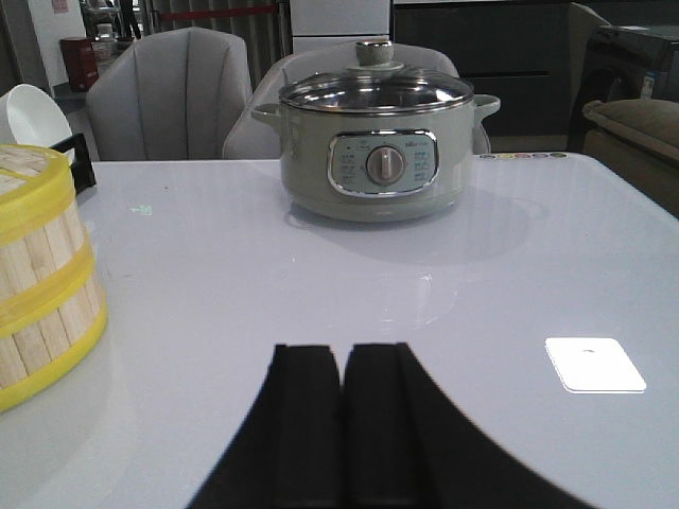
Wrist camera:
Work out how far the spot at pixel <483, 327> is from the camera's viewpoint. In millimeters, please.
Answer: about 429 millimetres
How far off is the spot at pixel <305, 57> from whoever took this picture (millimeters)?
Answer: about 1018 millimetres
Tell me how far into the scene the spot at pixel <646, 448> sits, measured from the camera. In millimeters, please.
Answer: about 321 millimetres
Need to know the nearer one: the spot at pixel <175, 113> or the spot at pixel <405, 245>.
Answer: the spot at pixel <405, 245>
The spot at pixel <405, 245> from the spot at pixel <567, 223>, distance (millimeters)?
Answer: about 200 millimetres
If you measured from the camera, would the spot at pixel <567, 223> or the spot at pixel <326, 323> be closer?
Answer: the spot at pixel <326, 323>
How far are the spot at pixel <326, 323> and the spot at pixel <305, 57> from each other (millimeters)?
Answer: about 719 millimetres
